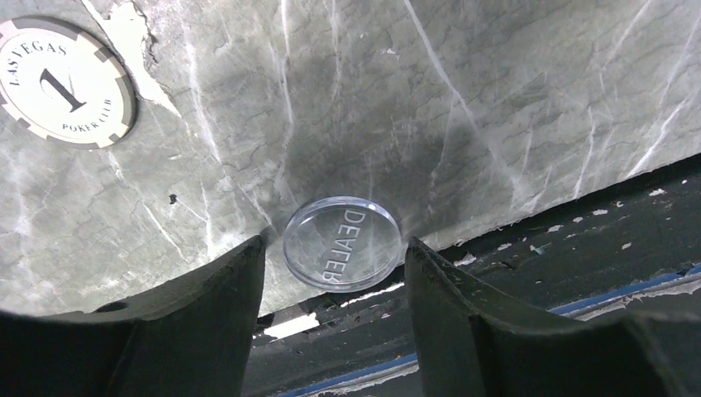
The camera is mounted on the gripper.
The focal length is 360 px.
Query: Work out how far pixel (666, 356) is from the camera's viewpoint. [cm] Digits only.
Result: 3.2
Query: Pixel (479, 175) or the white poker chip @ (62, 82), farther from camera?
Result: pixel (479, 175)
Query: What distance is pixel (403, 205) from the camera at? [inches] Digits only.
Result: 5.7
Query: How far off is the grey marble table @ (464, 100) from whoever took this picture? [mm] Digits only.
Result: 120
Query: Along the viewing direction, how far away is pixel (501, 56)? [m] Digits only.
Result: 0.112
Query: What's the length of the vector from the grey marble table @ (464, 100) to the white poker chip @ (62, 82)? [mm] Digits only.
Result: 126
